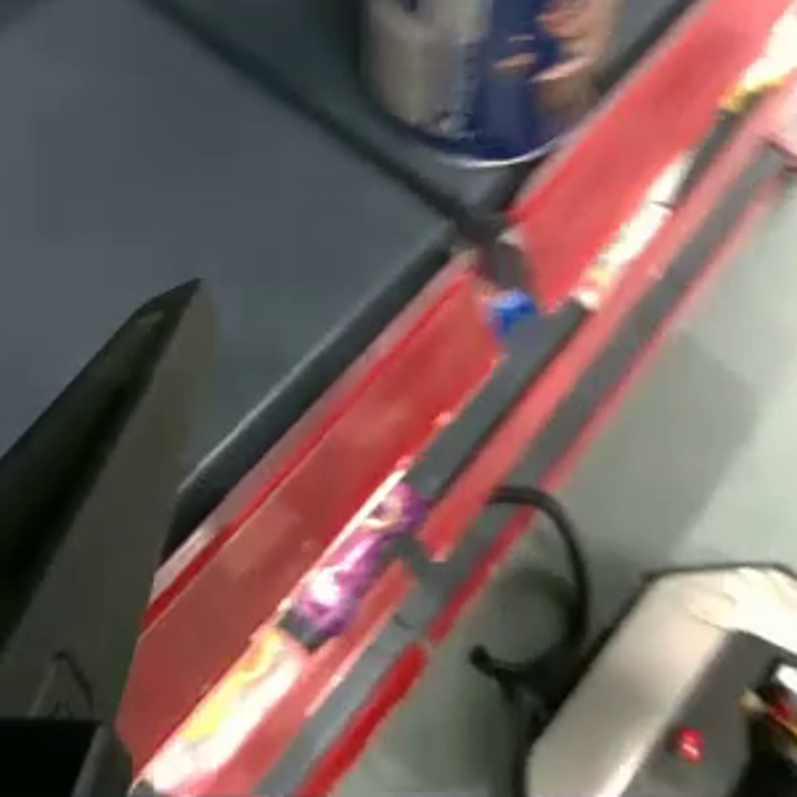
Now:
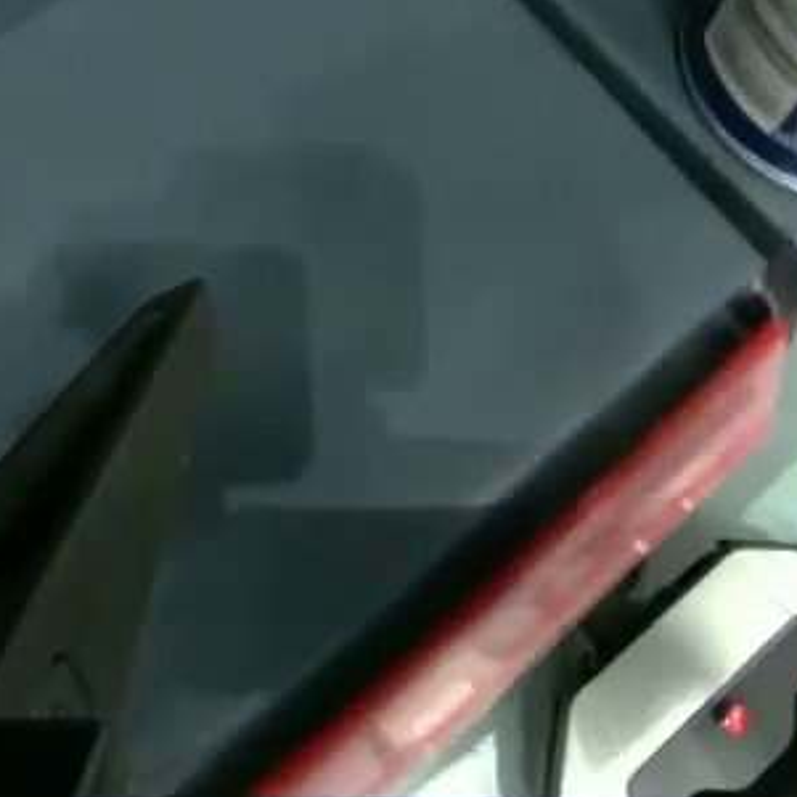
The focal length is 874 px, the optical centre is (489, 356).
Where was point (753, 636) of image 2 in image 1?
[691, 661]
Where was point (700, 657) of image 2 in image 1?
[644, 691]
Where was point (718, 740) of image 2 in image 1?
[678, 769]
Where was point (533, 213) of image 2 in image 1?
[263, 213]
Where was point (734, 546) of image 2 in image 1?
[661, 577]
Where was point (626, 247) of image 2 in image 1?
[337, 227]
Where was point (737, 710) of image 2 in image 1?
[690, 737]
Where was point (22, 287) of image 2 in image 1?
out of view
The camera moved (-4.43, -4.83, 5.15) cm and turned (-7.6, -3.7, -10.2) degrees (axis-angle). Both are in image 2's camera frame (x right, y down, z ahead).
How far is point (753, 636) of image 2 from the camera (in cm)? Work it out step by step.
Match in image 1: (691, 661)
Lens distortion: small
With the camera's turn undone = (691, 661) rotated by (7.6, 3.7, 10.2) degrees = (696, 575)
Shift in y = 575 − 636 = -61 px
Pixels from centre = 575 − 356 = 219 px
Depth = (focal length × move down − pixels from centre × move ahead) / shift = (874 × (-4.83) − 219 × 5.15) / (-61) = (-4221.42 − 1127.85) / (-61) = -5349.27 / (-61) = 87.7 cm
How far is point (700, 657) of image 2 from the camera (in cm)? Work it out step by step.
Match in image 1: (644, 691)
Lens distortion: small
With the camera's turn undone = (644, 691) rotated by (7.6, 3.7, 10.2) degrees = (645, 593)
Shift in y = 593 − 657 = -64 px
Pixels from centre = 593 − 356 = 237 px
Depth = (focal length × move down − pixels from centre × move ahead) / shift = (874 × (-4.83) − 237 × 5.15) / (-64) = (-4221.42 − 1220.55) / (-64) = -5441.97 / (-64) = 85.0 cm
